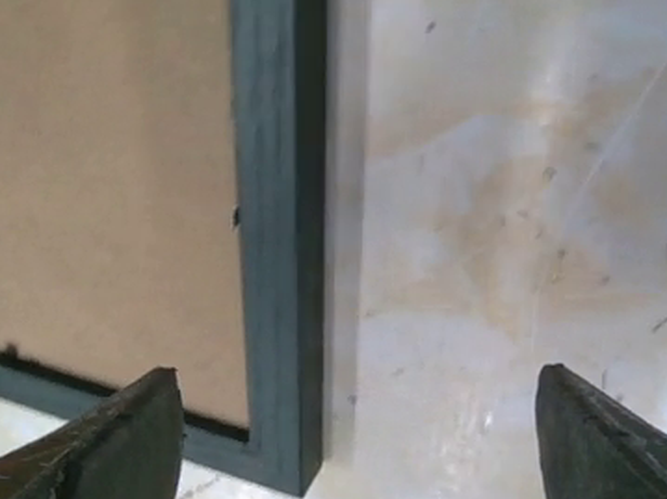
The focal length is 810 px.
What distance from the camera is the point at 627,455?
0.316 feet

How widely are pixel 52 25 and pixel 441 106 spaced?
0.291 ft

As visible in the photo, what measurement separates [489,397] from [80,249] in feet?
0.366

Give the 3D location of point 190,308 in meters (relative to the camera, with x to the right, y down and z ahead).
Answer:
(-0.036, 0.015, 0.207)

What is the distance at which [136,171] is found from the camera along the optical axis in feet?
0.632

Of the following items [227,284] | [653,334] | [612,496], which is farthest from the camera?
[227,284]

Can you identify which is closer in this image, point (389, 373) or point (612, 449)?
point (612, 449)

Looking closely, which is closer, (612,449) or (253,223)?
(612,449)

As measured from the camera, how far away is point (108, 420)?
11.3 cm

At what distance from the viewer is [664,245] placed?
0.159 m

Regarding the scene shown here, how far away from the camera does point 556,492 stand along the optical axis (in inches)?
5.03

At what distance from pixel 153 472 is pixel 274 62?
3.20 inches

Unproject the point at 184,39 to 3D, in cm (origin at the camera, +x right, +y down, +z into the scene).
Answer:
(-3.1, -4.4, 17.1)

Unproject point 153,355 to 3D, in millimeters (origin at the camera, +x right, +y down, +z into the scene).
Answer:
(-49, 29, 221)

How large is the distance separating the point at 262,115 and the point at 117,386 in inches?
4.11

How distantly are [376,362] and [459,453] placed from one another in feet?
0.108

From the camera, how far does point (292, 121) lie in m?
0.165

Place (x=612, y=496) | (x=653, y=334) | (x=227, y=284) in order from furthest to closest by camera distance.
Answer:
(x=227, y=284) > (x=653, y=334) > (x=612, y=496)

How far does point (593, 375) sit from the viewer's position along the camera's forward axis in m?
0.180

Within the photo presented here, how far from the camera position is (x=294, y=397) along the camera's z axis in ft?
0.662

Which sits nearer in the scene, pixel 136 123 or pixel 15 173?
pixel 136 123

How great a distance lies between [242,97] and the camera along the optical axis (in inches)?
6.60

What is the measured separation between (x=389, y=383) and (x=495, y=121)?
0.077 metres
